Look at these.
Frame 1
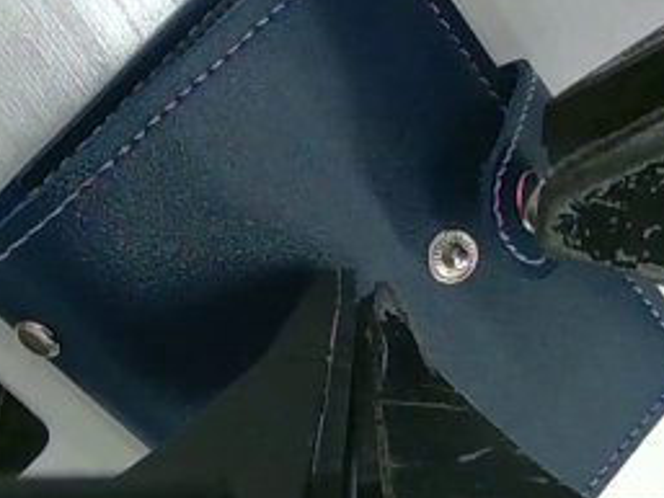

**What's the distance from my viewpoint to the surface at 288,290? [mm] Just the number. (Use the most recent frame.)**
151

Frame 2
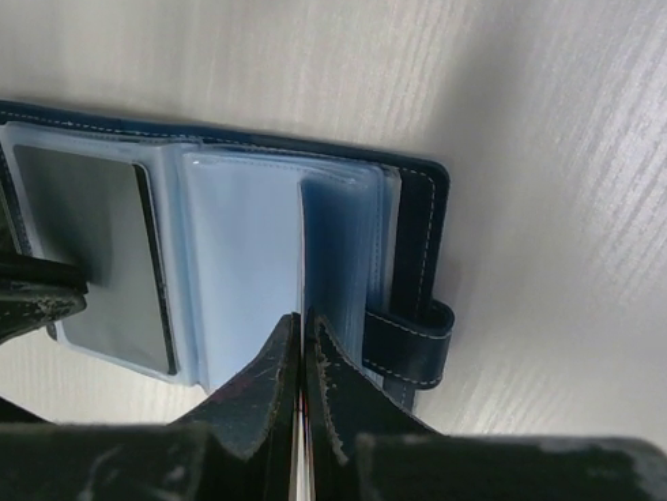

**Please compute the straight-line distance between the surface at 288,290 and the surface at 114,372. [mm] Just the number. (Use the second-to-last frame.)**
28

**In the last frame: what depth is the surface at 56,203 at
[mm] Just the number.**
185

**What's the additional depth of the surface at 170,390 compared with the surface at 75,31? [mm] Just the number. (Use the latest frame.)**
62

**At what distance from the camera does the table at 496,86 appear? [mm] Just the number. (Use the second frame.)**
129

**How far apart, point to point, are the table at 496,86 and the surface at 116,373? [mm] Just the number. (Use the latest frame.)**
193

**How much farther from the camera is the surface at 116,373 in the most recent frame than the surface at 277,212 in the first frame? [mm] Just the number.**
82

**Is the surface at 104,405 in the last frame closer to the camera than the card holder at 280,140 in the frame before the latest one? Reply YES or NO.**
NO.

